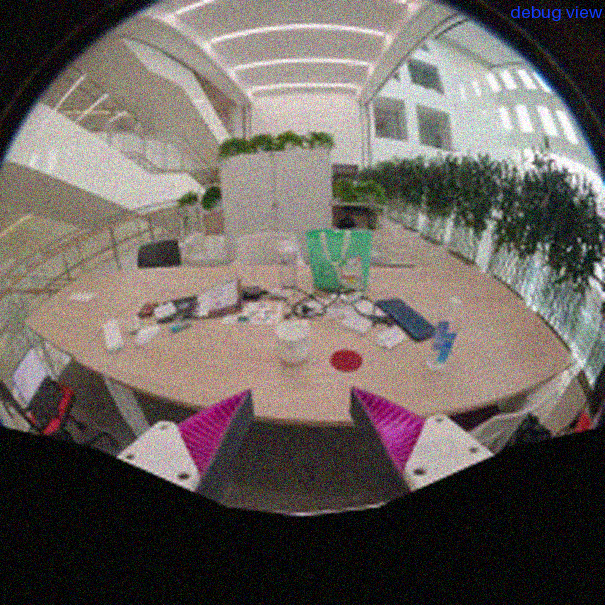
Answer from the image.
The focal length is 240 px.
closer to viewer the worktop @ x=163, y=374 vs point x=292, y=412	Point x=292, y=412.
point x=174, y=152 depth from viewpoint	4449 mm.
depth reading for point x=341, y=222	3467 mm.
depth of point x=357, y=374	592 mm.
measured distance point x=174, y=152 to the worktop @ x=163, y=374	6316 mm.
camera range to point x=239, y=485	1095 mm.
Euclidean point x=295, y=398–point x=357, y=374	178 mm.
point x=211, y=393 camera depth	531 mm.
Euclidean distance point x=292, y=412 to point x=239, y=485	1156 mm.
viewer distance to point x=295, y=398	527 mm.
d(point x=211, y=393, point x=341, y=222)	3367 mm.
